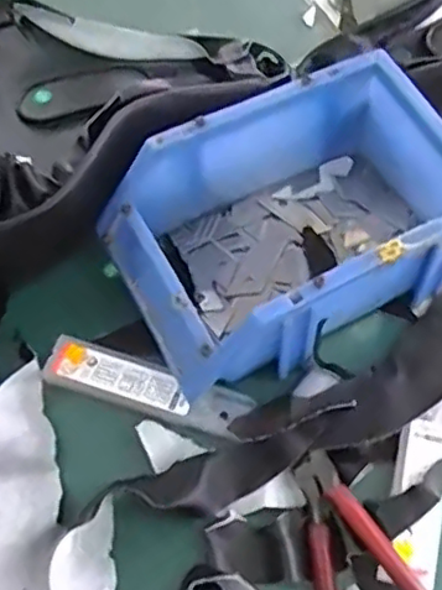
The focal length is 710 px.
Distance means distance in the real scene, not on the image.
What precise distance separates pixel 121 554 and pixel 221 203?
0.657 ft

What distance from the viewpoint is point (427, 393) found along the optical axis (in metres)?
0.360

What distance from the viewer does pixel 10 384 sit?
1.195 feet

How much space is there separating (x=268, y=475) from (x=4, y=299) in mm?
176

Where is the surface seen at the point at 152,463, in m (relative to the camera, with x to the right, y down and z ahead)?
(-0.033, 0.083, 0.354)

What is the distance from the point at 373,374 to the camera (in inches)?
14.31

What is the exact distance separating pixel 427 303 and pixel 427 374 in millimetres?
48

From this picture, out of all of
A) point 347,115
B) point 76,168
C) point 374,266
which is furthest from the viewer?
point 347,115

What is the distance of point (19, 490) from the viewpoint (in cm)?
35.1

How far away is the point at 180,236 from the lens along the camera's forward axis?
418mm

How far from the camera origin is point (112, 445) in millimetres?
359

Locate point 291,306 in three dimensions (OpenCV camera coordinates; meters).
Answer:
(0.032, 0.005, 0.316)

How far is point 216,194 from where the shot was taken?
415mm

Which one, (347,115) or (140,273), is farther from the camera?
(347,115)

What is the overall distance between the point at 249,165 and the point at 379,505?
0.199m

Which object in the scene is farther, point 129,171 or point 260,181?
point 260,181

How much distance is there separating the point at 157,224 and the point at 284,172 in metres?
0.083

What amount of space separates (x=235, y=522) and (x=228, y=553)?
0.015 m

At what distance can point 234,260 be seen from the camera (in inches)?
16.00

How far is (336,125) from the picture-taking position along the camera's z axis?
0.416 metres

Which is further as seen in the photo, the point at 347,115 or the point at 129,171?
the point at 347,115

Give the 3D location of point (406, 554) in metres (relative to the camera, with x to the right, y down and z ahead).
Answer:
(0.086, 0.120, 0.320)

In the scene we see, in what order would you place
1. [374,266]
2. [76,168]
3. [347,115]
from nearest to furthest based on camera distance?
1. [374,266]
2. [76,168]
3. [347,115]
